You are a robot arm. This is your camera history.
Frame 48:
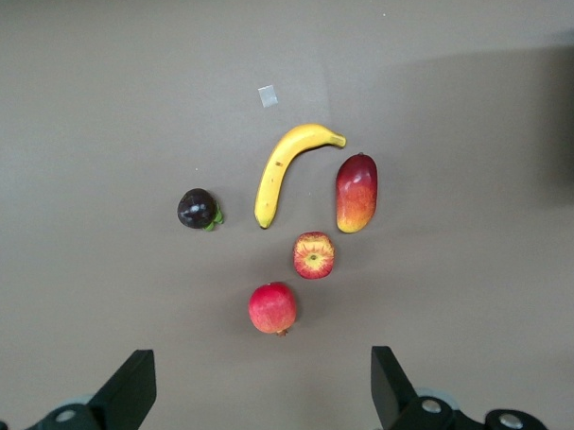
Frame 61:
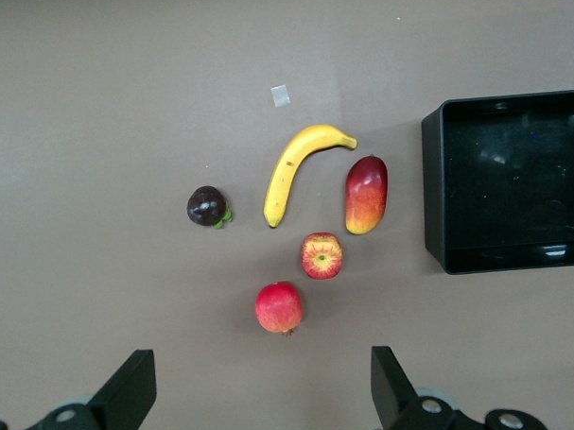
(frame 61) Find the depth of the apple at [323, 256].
552 mm
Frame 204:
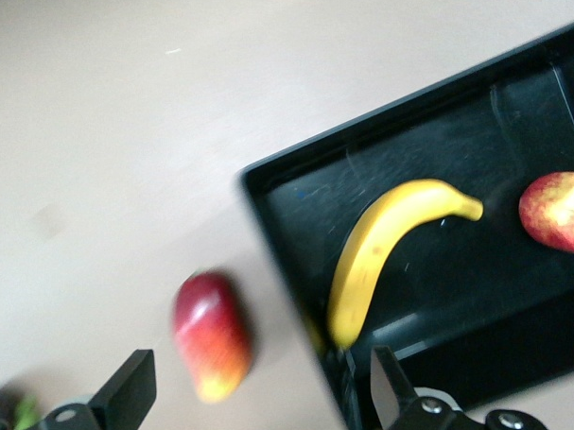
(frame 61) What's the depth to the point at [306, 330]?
630 mm
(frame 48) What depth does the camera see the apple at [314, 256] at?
551 mm
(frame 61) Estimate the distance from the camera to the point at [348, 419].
652 mm
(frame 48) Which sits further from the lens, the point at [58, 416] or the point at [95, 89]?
the point at [95, 89]
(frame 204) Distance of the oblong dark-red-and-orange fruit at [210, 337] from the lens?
320 mm
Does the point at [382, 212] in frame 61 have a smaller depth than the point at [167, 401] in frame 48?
yep
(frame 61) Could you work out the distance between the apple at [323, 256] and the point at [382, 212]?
113 mm
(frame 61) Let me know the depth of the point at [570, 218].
597 mm
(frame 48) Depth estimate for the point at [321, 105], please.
580 mm
